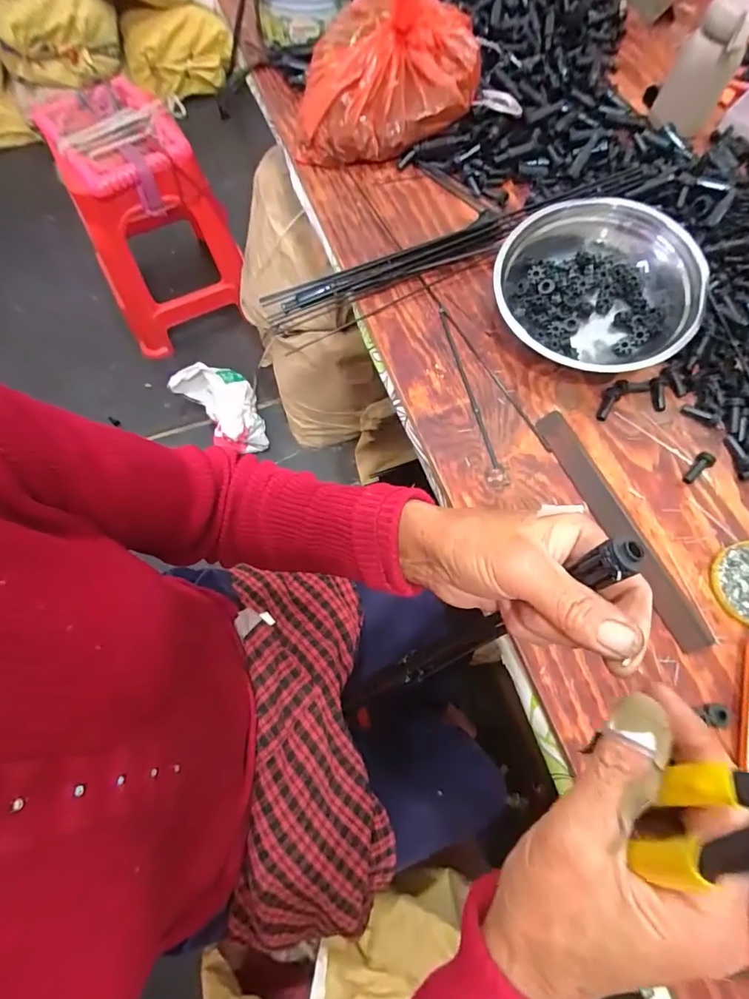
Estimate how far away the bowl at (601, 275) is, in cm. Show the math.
Edge pixels: (492, 284), (709, 284)
True size ≈ 24.8 cm
Size in pixels = 709 − 492 = 217 px
Focal length ≈ 470 px
Distance from the camera = focal length × true size ÷ size in pixels = 470 × 24.8 ÷ 217 = 53.7 cm
